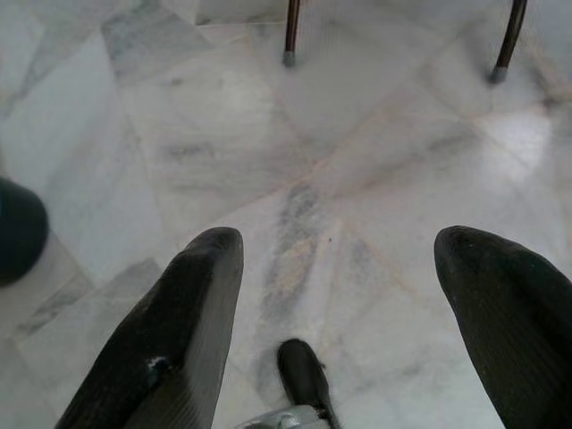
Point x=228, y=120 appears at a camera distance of 80.1 cm.
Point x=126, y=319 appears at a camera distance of 6.1 cm.
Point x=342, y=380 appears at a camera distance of 62.8 cm.
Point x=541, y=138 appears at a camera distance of 68.9 cm.
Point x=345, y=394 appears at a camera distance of 62.2 cm.
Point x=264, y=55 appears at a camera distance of 83.1 cm.
